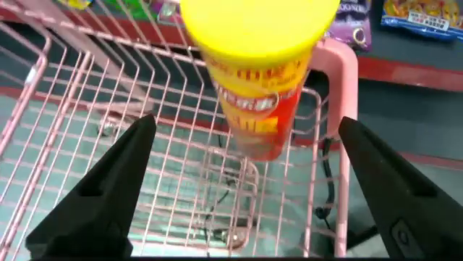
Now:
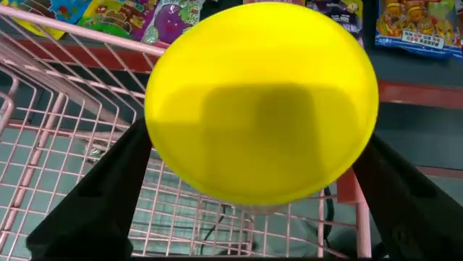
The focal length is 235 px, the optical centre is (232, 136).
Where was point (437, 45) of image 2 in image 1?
[442, 27]
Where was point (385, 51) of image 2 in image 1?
[389, 31]
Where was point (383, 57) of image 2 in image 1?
[387, 38]
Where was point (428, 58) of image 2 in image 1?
[432, 40]
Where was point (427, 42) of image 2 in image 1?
[433, 23]
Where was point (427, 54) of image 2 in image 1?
[431, 36]
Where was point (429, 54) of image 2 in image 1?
[433, 35]
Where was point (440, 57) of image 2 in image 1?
[444, 40]
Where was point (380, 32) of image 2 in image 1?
[386, 12]
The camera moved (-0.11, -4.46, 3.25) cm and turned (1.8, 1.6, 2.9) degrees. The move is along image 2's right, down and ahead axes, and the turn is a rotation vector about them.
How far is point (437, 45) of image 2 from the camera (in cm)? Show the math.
In image 1: (442, 27)
Lens distortion: small
With the camera's turn undone = (442, 27) rotated by (-1.8, -1.6, -2.9) degrees = (422, 28)
Parallax in y = 28 - 45 = -17 px
Pixels from centre = 28 - 136 = -108 px
Depth = (focal length * move down - pixels from centre * move ahead) / parallax = (235 * (-4.46) - (-108) * 3.25) / (-17) = (-1048.1 - (-351)) / (-17) = -697.1 / (-17) = 41.0 cm
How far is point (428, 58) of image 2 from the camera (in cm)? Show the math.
In image 1: (432, 40)
Lens distortion: small
With the camera's turn undone = (432, 40) rotated by (-1.8, -1.6, -2.9) degrees = (414, 41)
Parallax in y = 41 - 58 = -17 px
Pixels from centre = 41 - 136 = -95 px
Depth = (focal length * move down - pixels from centre * move ahead) / parallax = (235 * (-4.46) - (-95) * 3.25) / (-17) = (-1048.1 - (-308.75)) / (-17) = -739.35 / (-17) = 43.5 cm
